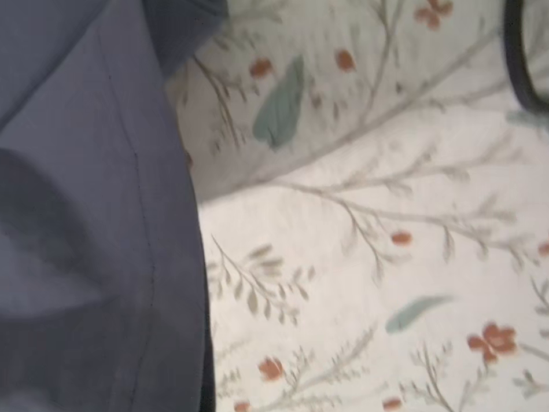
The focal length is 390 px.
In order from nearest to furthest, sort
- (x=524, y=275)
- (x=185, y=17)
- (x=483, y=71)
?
1. (x=185, y=17)
2. (x=483, y=71)
3. (x=524, y=275)

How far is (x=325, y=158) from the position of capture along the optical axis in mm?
167

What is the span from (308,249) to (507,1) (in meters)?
0.106

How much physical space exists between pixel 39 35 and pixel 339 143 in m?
0.122

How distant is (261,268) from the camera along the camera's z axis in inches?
6.85

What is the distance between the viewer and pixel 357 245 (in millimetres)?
177

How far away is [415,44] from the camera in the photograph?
16.3 centimetres

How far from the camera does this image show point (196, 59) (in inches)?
6.01

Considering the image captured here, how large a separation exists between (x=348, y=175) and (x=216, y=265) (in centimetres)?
6.5

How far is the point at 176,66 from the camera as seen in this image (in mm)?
149

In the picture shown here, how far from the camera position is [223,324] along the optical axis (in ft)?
0.583

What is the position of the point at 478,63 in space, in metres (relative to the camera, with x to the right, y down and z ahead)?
(0.071, -0.047, 0.167)

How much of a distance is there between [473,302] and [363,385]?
5.9cm

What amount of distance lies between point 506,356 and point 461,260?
0.051 meters

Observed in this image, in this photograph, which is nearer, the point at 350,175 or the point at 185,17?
the point at 185,17

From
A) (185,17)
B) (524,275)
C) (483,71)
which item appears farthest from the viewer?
(524,275)

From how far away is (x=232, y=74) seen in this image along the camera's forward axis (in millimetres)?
156

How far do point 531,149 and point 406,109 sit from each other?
5.0cm

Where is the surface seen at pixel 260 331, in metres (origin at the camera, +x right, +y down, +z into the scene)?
(-0.007, 0.055, 0.180)

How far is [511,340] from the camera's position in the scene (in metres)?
0.195

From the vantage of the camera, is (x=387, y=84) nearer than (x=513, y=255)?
Yes

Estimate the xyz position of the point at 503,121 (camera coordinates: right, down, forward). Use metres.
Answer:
(0.083, -0.028, 0.173)
